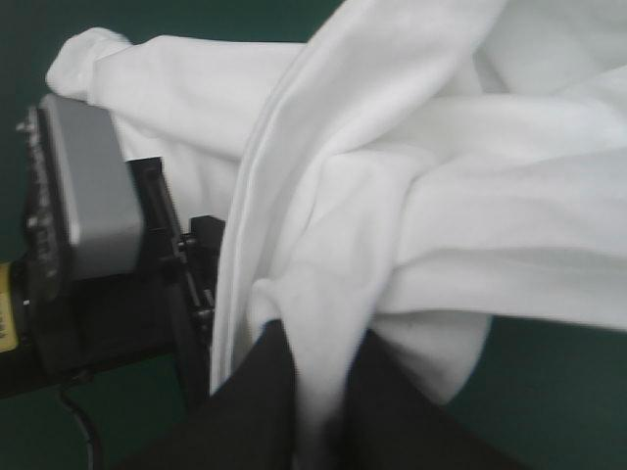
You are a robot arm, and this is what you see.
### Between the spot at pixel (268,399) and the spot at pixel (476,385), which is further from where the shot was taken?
The spot at pixel (476,385).

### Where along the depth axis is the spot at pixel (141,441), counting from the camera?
36.7 centimetres.

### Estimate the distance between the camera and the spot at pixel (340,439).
9.2 centimetres.

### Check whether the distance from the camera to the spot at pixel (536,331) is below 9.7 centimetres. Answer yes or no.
No.

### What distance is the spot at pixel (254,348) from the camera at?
9.5 centimetres.

